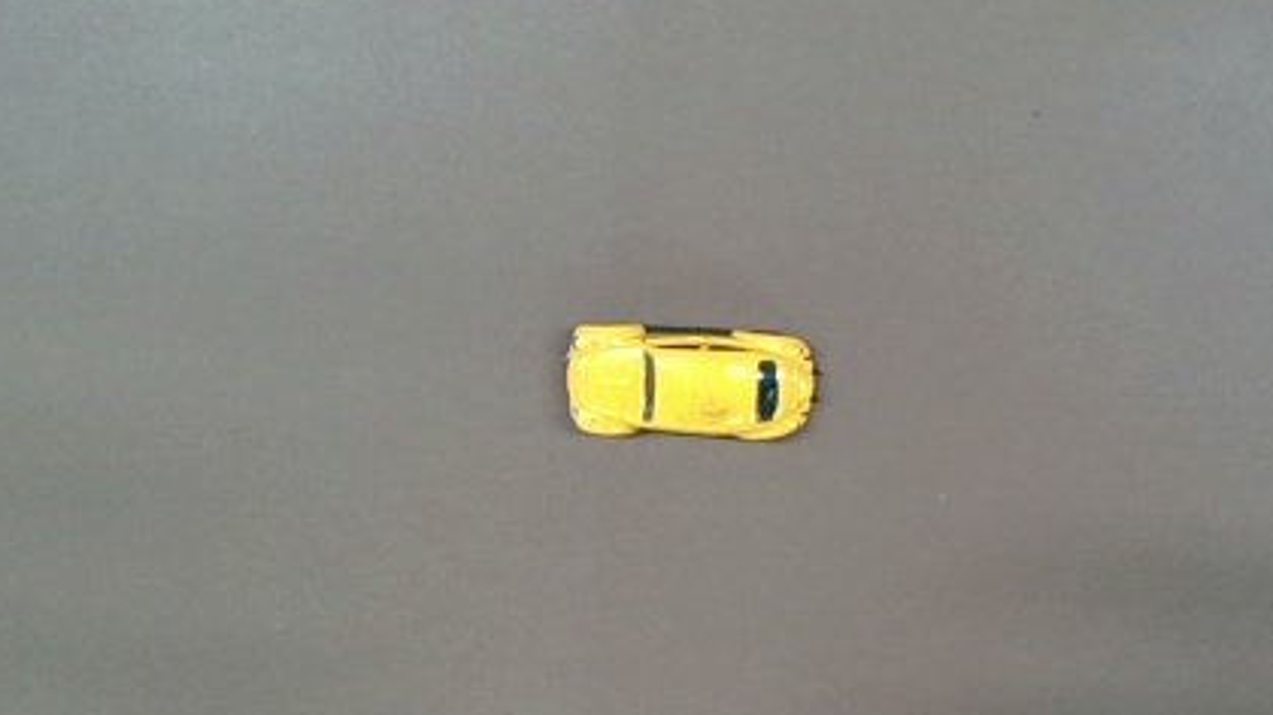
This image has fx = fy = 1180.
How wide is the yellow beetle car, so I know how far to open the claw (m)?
I'd say 0.046m.
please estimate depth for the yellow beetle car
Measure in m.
Roughly 0.492m from the viewpoint.
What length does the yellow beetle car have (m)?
Approximately 0.104m.
